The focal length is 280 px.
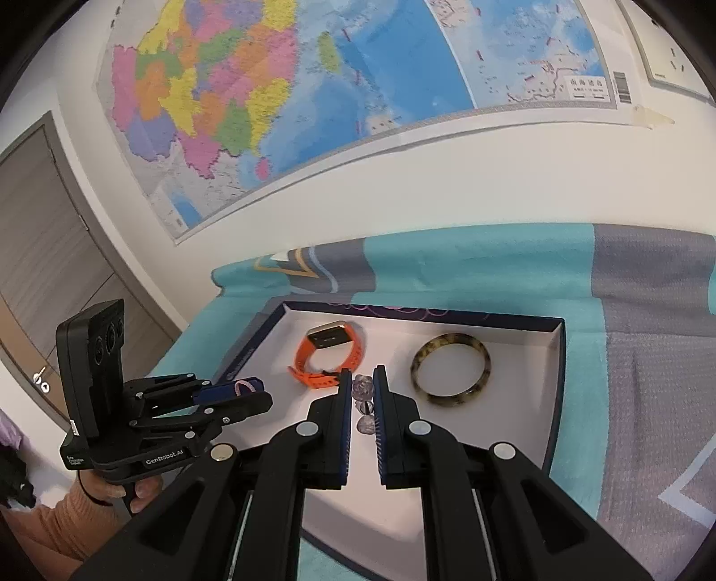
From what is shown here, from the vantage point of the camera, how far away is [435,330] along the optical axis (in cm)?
21.8

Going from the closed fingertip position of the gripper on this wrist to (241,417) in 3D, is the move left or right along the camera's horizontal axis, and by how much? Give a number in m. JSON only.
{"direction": "left", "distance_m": 0.084}

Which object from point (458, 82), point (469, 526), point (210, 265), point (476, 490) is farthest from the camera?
point (210, 265)

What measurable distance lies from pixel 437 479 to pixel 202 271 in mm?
780

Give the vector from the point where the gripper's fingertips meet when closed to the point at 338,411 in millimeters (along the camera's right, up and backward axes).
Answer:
(-9, 2, 41)

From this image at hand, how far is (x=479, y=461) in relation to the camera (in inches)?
2.56

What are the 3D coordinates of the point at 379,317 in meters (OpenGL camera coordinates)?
(0.018, -0.008, -0.249)

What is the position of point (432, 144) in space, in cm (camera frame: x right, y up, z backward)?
(6.7, 15.1, -21.3)

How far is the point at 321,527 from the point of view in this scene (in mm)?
141

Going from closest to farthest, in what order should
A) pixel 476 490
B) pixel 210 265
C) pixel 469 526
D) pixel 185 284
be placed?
pixel 469 526
pixel 476 490
pixel 210 265
pixel 185 284

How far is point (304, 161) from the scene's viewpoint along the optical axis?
28.8 cm

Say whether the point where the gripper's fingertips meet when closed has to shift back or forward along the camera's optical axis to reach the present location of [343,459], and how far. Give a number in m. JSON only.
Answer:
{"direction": "back", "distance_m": 0.062}

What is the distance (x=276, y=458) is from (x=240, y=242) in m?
0.488

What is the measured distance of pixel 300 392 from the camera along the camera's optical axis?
0.244m

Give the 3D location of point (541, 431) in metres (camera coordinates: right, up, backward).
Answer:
(0.112, -0.076, -0.131)

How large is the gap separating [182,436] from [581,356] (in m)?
0.269

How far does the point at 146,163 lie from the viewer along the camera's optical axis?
0.428 m

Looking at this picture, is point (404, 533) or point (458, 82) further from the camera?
point (458, 82)

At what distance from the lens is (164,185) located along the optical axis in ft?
1.505

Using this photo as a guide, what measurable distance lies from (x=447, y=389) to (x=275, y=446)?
0.149 meters

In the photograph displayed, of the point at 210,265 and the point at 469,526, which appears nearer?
the point at 469,526

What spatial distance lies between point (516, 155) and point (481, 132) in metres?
0.036

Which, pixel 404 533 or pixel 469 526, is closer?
pixel 469 526

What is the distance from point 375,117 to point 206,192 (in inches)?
14.16

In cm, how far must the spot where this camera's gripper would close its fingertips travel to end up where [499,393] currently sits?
10.3

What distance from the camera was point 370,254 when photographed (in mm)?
316

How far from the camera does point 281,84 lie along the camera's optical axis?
217 mm
